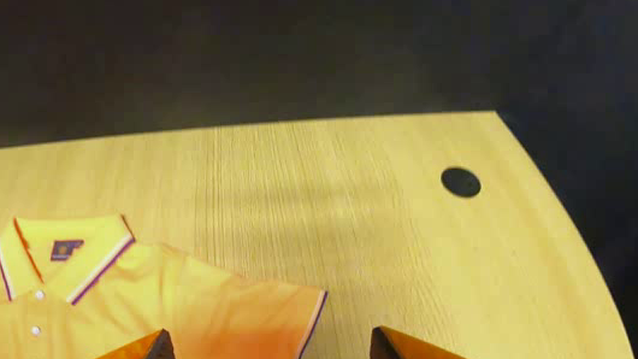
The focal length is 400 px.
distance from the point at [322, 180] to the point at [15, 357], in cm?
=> 38.4 centimeters.
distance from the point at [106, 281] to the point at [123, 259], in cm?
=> 3.1 centimeters.
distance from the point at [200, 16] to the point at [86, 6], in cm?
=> 11.6 centimeters.
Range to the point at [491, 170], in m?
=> 0.450 meters.
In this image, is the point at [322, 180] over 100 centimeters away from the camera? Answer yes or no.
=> No.
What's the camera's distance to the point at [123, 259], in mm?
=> 331 millimeters.
